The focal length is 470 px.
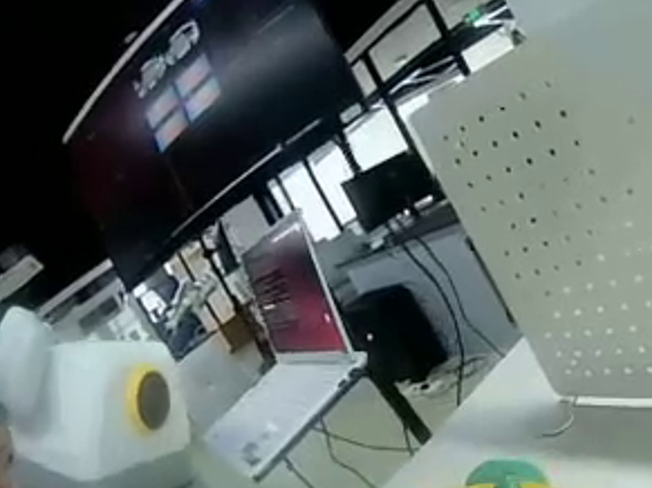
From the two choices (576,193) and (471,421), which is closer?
(576,193)

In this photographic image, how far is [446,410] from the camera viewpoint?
2.175m

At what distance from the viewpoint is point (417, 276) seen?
2.639 m

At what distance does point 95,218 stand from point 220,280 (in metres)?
3.754

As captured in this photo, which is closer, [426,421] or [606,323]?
[606,323]

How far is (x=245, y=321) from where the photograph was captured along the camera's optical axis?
15.610ft

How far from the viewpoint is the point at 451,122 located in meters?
0.417

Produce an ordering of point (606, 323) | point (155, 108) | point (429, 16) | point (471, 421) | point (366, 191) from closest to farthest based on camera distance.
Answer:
point (606, 323), point (471, 421), point (155, 108), point (366, 191), point (429, 16)

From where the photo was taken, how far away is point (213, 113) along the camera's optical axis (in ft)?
2.294

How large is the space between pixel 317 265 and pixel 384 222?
2336 mm

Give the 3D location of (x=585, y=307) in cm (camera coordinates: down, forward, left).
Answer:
(6.0, 38.7, -23.7)

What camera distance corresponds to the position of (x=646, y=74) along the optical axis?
0.249 m

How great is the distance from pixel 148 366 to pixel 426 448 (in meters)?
0.510

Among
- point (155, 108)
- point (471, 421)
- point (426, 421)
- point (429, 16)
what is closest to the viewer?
point (471, 421)

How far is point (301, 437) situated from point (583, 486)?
0.397 m

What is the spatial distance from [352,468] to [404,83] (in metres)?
3.725

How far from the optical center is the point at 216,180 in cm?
73.0

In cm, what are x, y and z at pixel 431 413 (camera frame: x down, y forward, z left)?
(85.7, 225.2, -49.8)

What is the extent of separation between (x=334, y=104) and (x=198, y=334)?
4439 mm

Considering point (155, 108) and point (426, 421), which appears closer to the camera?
point (155, 108)

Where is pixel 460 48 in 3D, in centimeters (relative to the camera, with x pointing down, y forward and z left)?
(-176.7, 386.5, -109.3)

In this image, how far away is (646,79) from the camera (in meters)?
0.251

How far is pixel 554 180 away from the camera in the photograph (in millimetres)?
354
